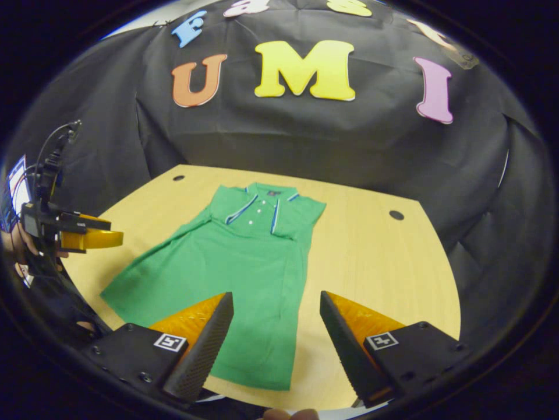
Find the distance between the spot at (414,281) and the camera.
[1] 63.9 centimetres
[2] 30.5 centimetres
2
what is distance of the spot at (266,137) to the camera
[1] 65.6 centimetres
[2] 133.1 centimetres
1
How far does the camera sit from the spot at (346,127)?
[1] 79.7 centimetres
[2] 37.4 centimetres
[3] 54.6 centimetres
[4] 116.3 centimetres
3
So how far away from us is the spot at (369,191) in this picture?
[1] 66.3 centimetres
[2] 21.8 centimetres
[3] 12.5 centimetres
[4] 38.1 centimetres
1
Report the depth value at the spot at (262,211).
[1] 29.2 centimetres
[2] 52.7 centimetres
2
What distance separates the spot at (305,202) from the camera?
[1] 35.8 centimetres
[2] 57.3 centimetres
2
